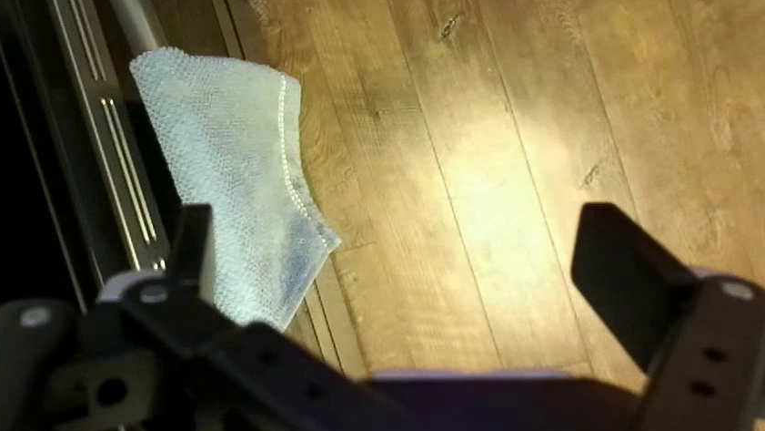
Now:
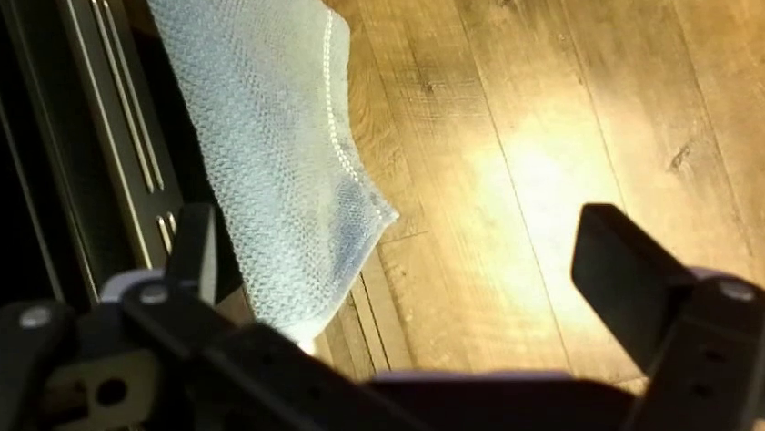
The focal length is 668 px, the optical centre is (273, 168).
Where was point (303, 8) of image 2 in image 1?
[261, 82]
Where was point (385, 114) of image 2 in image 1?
[337, 137]
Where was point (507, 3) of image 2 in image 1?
[443, 39]
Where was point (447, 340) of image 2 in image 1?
[393, 338]
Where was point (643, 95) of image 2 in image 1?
[559, 121]
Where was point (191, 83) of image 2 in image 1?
[178, 168]
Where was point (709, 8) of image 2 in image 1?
[614, 47]
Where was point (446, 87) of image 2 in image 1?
[390, 114]
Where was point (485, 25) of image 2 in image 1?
[424, 58]
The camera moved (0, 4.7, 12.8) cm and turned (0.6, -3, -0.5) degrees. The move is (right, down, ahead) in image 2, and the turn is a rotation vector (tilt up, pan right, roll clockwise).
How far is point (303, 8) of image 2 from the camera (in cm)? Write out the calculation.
Same point in image 1: (261, 82)
Lens distortion: small
Without the rotation = (261, 82) rotated by (-0.6, 3, 0.5) degrees = (297, 89)
Disparity in y = 89 - 8 = 81 px
Pixels from centre = 89 - 168 = -79 px
Depth = (focal length * move down - pixels from centre * move ahead) / disparity = (668 * 4.7 - (-79) * 12.8) / 81 = (3139.6 - (-1011.2)) / 81 = 4150.8 / 81 = 51.2 cm
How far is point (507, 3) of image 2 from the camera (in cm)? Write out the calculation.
Same point in image 1: (443, 39)
Lens distortion: small
Without the rotation = (443, 39) rotated by (-0.6, 3, 0.5) degrees = (482, 46)
Disparity in y = 46 - 3 = 43 px
Pixels from centre = 46 - 168 = -122 px
Depth = (focal length * move down - pixels from centre * move ahead) / disparity = (668 * 4.7 - (-122) * 12.8) / 43 = (3139.6 - (-1561.6)) / 43 = 4701.2 / 43 = 109.3 cm
